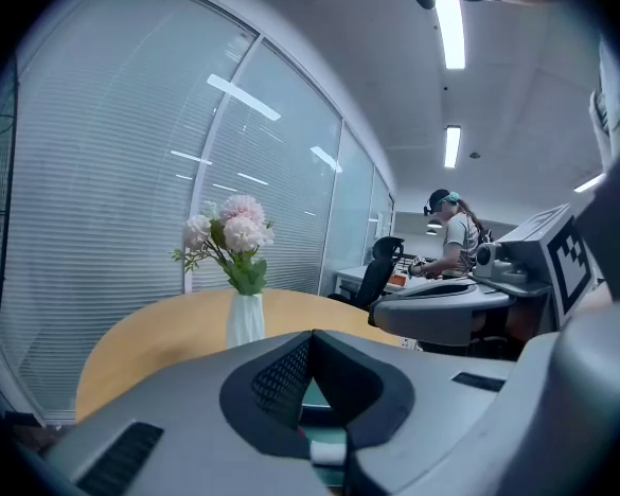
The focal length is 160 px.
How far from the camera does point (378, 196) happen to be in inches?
110.97

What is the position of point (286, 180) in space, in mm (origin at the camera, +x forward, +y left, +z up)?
(1052, 163, 465)

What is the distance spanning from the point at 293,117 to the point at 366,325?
4.575 ft

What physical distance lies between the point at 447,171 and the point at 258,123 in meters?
4.637

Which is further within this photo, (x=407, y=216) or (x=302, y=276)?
(x=407, y=216)

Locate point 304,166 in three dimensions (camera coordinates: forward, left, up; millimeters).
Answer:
(1170, 45, 633)

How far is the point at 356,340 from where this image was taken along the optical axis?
8.2cm

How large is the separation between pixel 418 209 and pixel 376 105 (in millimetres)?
2843

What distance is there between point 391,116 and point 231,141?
296.8cm

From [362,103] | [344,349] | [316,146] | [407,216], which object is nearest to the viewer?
[344,349]

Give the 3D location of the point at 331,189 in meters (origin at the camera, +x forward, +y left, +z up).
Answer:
(1.506, -0.205, 0.579)

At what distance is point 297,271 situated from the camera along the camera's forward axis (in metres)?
1.284

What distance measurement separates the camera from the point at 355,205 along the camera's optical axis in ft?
6.592

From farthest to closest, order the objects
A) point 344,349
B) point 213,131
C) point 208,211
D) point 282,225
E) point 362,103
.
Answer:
point 362,103
point 282,225
point 213,131
point 208,211
point 344,349

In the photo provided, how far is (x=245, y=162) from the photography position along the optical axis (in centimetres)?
79.5

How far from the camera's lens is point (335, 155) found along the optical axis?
1481 millimetres

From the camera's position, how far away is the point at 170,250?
0.582m

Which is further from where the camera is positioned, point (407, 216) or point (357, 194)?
point (407, 216)

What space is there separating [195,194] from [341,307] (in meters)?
0.896

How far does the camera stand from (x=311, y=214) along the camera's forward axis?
1324 millimetres

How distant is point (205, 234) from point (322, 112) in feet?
5.388

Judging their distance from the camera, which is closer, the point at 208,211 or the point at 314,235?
the point at 208,211

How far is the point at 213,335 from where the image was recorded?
0.401 metres
